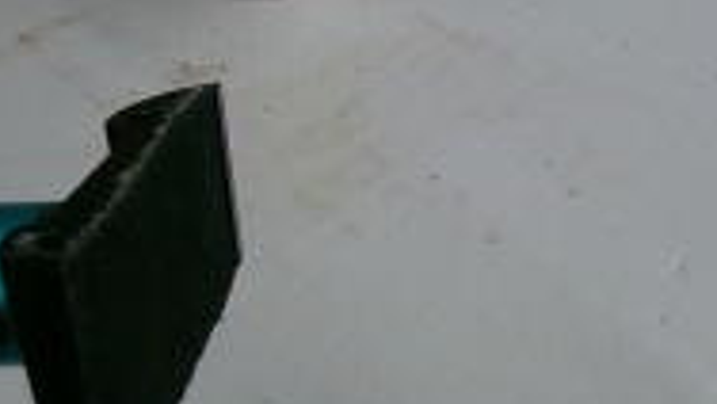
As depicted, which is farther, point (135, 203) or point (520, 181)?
point (520, 181)

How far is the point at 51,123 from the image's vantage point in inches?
11.81

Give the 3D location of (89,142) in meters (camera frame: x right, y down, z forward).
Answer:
(-0.089, -0.020, 0.292)

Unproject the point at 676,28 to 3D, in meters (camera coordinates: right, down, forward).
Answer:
(0.127, -0.069, 0.315)

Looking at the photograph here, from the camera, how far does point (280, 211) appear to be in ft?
0.854

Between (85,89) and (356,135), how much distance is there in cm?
10.4

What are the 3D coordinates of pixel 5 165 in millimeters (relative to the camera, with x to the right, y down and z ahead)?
(-114, -12, 287)

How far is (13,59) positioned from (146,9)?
0.054 meters

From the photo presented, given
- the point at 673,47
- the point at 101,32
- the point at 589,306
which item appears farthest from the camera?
the point at 101,32

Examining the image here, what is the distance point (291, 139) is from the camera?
0.934ft

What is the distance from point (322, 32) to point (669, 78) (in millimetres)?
135

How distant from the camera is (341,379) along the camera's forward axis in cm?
21.5

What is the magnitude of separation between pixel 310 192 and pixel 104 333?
0.611ft

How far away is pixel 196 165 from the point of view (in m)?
0.107

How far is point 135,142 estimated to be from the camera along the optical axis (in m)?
0.096

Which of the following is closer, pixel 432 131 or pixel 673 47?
pixel 432 131

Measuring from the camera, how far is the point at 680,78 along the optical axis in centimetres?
29.2

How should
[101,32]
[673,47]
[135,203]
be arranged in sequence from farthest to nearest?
[101,32], [673,47], [135,203]

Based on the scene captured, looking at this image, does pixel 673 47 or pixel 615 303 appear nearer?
pixel 615 303

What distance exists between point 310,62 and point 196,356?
22.3 cm

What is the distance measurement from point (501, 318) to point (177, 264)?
0.461 ft

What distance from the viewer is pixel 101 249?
0.263ft

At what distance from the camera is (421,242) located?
0.247 meters
